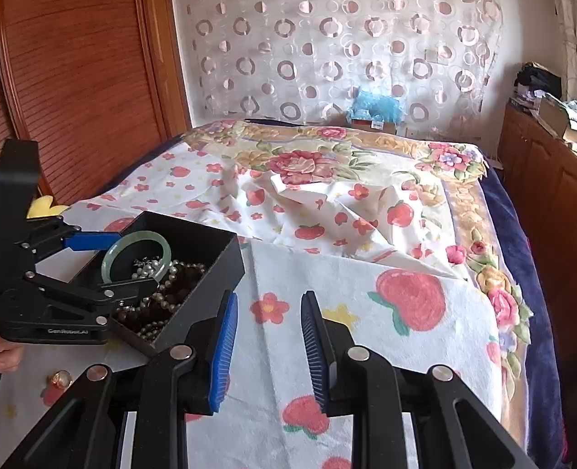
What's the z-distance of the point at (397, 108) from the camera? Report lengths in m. 1.642
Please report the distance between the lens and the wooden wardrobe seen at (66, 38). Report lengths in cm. 56.4
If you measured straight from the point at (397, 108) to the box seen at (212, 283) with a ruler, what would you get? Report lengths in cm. 184.6
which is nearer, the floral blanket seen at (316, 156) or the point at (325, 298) point at (325, 298)
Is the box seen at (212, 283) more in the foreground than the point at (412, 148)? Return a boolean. true
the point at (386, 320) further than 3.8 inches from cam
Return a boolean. true
